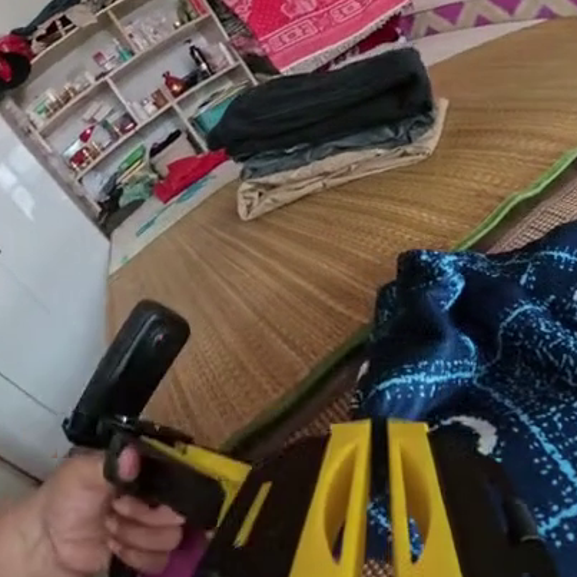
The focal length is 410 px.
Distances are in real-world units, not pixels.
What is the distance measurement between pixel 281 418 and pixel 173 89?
106.54 inches

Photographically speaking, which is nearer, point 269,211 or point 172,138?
point 269,211

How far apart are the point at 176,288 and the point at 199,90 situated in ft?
7.50

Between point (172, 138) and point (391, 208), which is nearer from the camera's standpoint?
point (391, 208)

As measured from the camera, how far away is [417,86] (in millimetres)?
663

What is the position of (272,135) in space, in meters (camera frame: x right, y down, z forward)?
(-0.039, -0.300, 0.807)

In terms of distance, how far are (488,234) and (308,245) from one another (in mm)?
269

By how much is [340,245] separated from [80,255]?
1.95m

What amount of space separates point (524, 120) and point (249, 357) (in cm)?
56.8

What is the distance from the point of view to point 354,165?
0.74 meters

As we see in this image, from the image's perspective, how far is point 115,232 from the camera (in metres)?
2.16

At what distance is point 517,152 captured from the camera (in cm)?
51.4

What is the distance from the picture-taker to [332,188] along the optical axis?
73.1 centimetres

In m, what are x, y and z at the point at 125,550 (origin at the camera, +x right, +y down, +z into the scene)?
(-0.130, 0.175, 0.246)

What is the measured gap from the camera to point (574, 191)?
390 millimetres

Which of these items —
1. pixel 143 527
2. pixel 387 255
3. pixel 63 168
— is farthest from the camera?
pixel 63 168

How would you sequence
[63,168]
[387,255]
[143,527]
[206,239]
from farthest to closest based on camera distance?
[63,168]
[206,239]
[387,255]
[143,527]

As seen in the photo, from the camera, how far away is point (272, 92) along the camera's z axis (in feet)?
2.70

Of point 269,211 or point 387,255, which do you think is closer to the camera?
point 387,255

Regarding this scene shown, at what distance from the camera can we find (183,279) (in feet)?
2.66

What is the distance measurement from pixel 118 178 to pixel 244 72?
100.6cm

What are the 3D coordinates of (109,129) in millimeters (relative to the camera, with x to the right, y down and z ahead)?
(-1161, -1070, 2568)

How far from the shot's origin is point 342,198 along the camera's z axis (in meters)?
0.67
